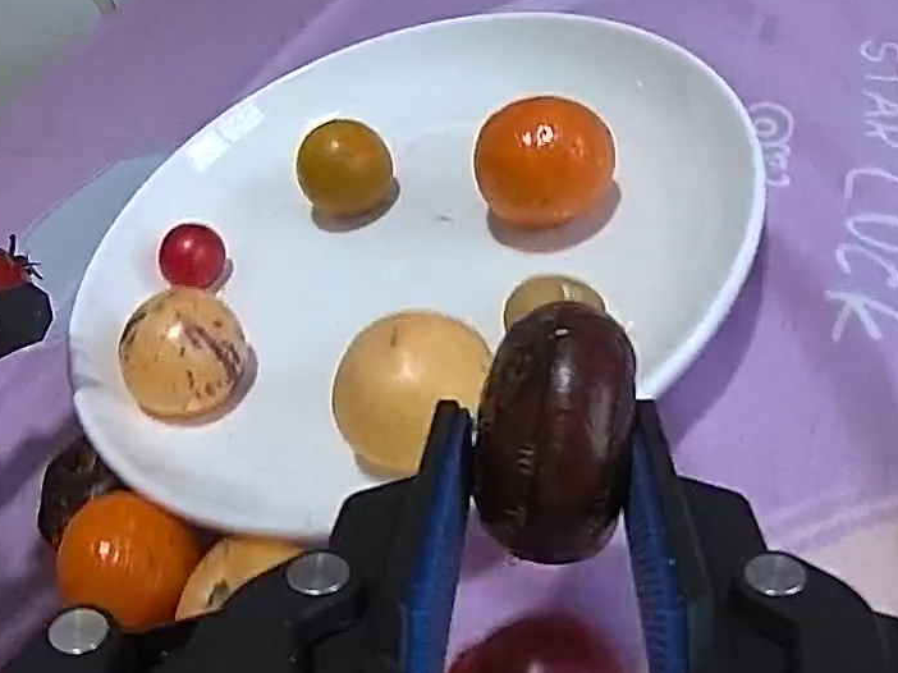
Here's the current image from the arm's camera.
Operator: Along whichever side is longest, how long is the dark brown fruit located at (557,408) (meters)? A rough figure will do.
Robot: around 0.04 m
